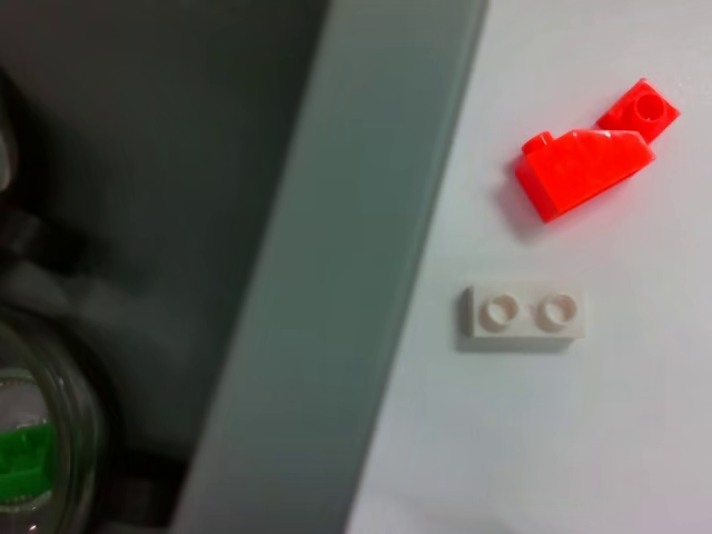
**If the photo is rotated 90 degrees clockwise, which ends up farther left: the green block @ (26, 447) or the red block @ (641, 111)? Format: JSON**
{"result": "the green block"}

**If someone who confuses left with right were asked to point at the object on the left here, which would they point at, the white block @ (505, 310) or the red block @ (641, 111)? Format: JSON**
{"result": "the red block"}

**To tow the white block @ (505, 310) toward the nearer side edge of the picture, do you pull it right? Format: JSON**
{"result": "yes"}

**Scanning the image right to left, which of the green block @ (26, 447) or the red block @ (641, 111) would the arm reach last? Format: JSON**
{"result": "the green block"}

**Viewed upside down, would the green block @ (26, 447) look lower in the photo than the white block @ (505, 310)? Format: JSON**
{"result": "no"}

